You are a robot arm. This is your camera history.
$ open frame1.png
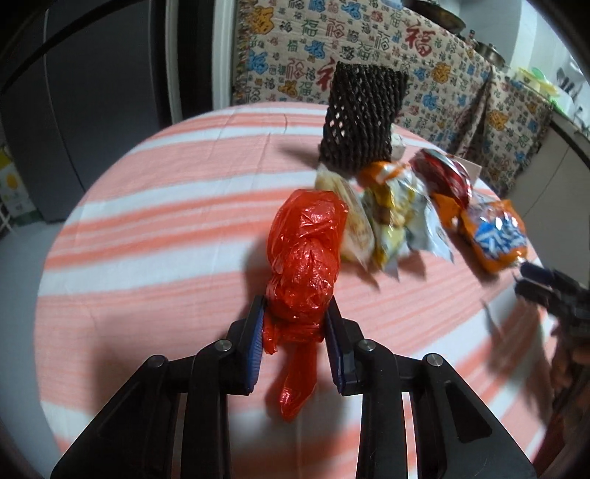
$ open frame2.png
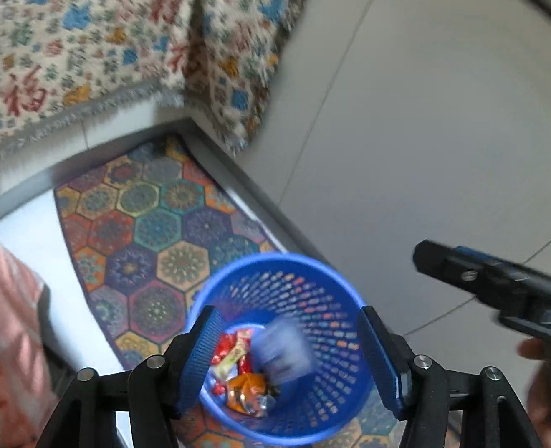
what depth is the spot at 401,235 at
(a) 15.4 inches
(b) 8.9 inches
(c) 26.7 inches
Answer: a
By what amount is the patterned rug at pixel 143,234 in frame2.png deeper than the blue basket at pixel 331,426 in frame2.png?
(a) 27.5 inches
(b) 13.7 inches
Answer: b
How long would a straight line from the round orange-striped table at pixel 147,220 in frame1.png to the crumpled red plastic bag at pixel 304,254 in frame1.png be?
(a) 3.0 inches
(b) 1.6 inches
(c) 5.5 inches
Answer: c
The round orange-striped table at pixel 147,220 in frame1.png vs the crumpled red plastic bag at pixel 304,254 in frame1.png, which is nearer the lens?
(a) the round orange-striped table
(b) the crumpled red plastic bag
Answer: b
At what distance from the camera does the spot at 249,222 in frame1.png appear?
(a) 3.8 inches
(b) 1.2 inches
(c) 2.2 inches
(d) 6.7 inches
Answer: d
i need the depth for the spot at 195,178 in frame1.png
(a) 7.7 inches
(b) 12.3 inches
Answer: a
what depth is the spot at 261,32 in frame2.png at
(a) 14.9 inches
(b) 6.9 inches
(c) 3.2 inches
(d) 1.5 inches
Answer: a
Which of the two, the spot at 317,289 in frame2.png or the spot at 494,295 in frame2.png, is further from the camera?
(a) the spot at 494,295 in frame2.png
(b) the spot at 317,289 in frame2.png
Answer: b
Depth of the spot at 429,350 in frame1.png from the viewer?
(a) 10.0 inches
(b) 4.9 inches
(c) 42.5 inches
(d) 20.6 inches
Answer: b
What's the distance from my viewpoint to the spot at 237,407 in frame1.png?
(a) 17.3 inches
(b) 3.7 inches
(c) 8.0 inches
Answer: b
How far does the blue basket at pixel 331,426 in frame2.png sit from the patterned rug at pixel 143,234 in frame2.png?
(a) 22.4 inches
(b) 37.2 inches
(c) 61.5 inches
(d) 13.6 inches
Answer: a
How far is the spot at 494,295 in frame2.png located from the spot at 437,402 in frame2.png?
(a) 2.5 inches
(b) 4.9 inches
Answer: a
